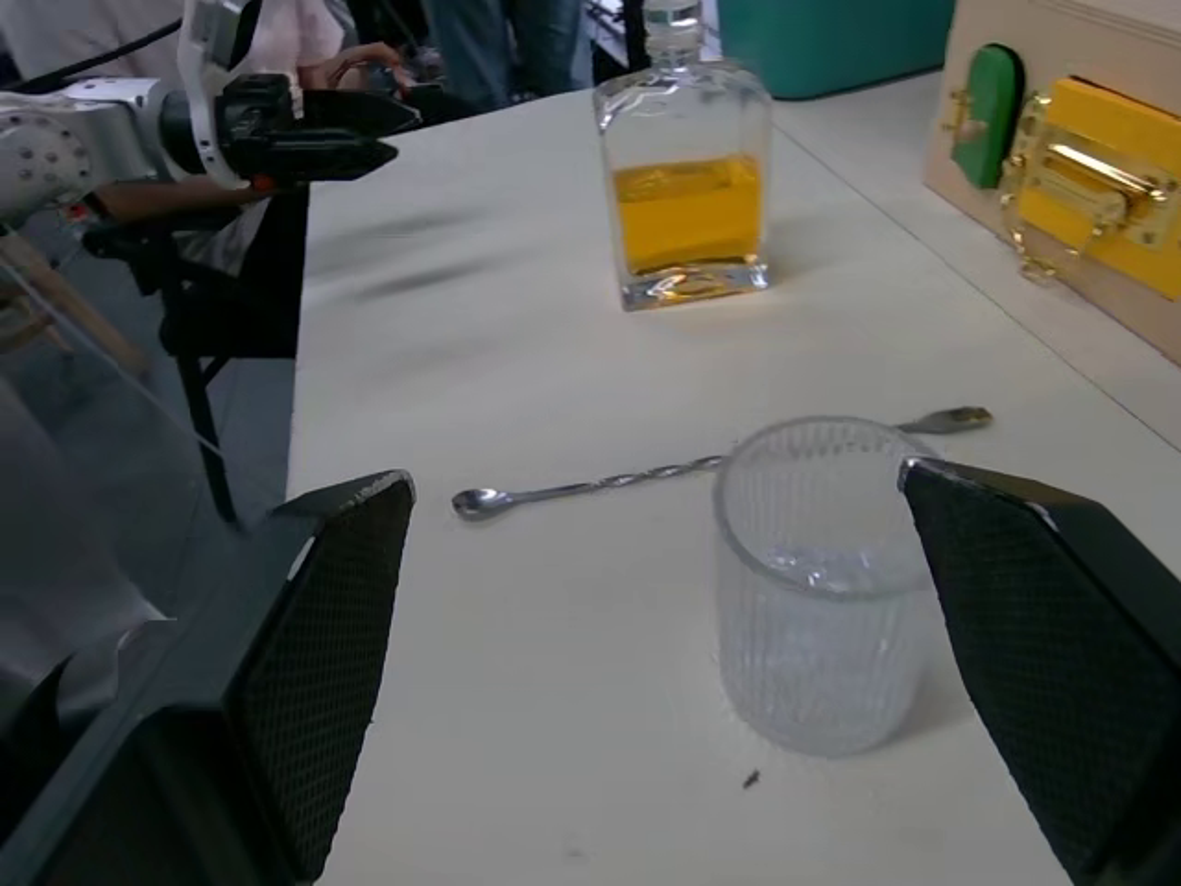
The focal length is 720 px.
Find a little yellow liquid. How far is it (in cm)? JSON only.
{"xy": [687, 213], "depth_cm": 40.2}
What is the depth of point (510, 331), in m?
0.441
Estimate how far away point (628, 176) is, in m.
0.388
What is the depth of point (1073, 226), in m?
0.367
